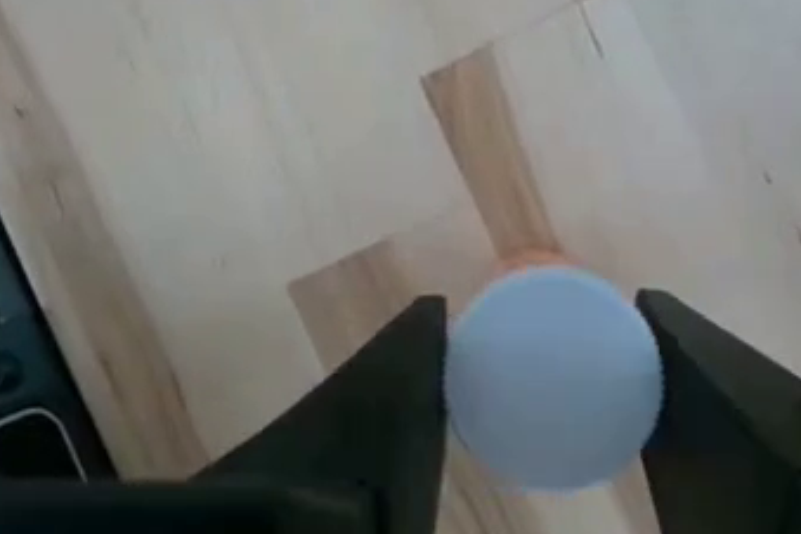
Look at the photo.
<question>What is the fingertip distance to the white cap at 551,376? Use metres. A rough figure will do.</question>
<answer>Distance is 0.02 metres.</answer>
